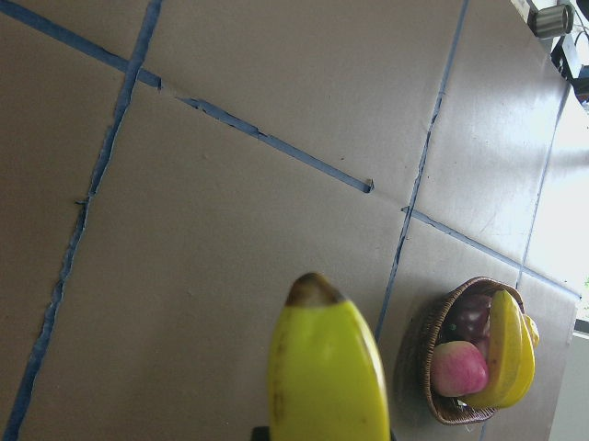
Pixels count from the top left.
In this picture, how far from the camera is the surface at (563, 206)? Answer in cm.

Approximately 95.0 centimetres

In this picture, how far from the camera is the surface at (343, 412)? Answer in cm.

Approximately 12.2 centimetres

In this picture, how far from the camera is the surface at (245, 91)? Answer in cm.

Approximately 40.2 centimetres

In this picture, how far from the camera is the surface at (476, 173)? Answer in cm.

Approximately 68.9 centimetres

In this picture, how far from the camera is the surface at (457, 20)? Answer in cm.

Approximately 61.1 centimetres

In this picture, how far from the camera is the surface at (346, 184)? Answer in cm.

Approximately 50.2 centimetres

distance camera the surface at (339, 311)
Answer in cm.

Approximately 13.1 centimetres

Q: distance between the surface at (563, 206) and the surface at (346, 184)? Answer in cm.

Approximately 70.0 centimetres

